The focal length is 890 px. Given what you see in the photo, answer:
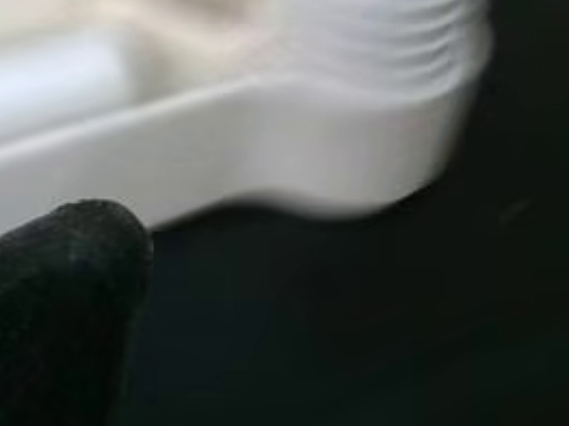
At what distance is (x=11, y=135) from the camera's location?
0.560 feet

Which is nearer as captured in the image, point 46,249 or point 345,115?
point 46,249

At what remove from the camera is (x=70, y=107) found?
0.578 feet

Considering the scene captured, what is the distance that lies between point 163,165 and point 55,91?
0.083ft

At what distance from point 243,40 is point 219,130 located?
19 mm

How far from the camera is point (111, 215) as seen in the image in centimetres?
9.7

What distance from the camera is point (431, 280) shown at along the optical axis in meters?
0.192

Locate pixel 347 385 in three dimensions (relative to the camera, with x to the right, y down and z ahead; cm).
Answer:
(1.2, 3.3, 17.3)

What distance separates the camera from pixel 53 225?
8.9 centimetres

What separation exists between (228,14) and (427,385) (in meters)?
0.086

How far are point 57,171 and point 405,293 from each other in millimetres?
75

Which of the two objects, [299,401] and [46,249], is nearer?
[46,249]

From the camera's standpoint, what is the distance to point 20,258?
0.269 feet

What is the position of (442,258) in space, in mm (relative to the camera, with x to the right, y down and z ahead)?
(35, 10, 196)

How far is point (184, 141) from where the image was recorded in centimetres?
17.9

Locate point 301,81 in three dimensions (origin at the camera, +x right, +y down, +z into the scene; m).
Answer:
(0.003, -0.026, 0.173)

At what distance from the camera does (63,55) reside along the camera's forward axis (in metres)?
0.180

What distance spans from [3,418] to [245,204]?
5.24 inches

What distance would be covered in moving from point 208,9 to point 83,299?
11.6cm

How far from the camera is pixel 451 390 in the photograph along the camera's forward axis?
174mm
